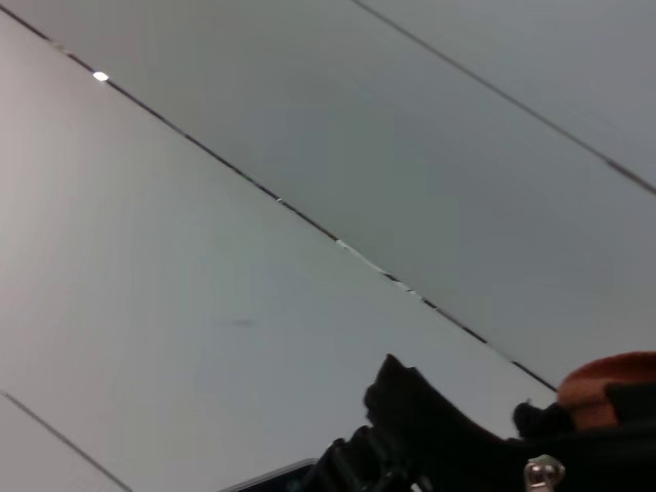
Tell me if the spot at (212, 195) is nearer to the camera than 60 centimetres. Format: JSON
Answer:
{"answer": false}
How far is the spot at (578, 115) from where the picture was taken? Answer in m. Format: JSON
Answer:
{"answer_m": 0.481}
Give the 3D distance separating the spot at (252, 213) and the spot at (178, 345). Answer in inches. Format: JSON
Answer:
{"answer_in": 7.8}
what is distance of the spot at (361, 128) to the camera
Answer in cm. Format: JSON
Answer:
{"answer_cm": 64.2}
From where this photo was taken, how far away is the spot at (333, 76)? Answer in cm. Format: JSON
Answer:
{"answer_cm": 60.9}
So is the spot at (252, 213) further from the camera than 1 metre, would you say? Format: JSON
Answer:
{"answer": false}
